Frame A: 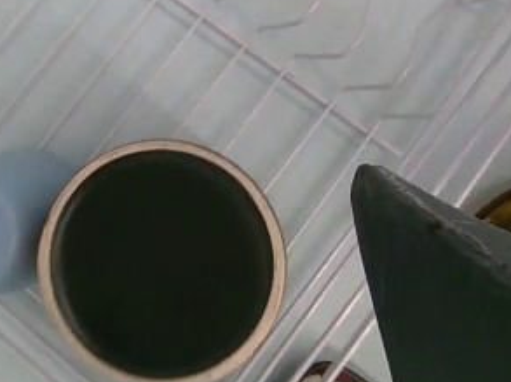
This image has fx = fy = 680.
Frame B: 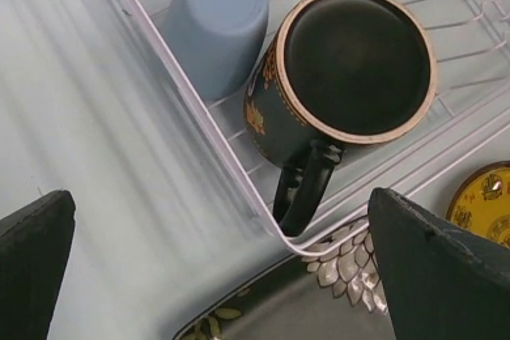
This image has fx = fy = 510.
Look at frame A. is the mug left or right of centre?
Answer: left
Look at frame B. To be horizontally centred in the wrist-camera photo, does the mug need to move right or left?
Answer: left
